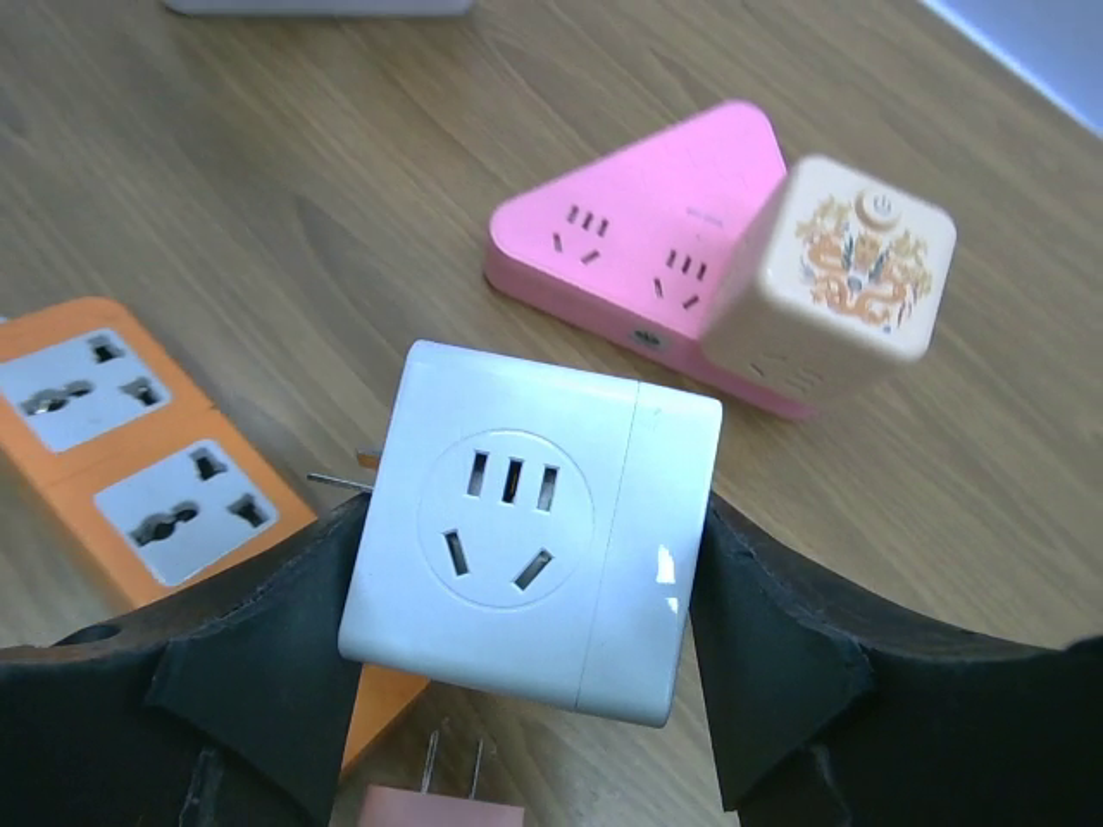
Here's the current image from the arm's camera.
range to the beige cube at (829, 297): 7.8 in
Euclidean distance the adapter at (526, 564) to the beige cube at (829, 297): 5.2 in
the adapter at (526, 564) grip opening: 2.2 in
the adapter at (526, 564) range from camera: 4.6 in
